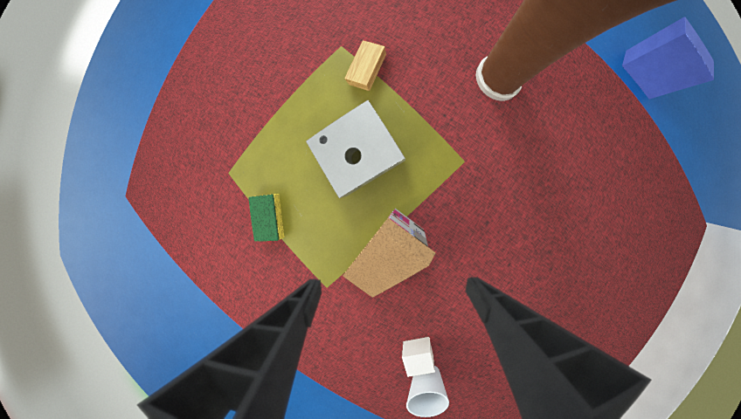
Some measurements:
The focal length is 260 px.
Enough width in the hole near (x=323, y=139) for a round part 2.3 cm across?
No
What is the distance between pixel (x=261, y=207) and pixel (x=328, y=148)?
18.3 cm
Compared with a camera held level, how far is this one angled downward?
79 deg
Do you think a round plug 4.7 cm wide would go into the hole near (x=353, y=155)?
No
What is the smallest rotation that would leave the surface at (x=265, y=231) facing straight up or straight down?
0 deg
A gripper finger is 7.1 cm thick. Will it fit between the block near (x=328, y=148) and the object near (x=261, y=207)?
Yes
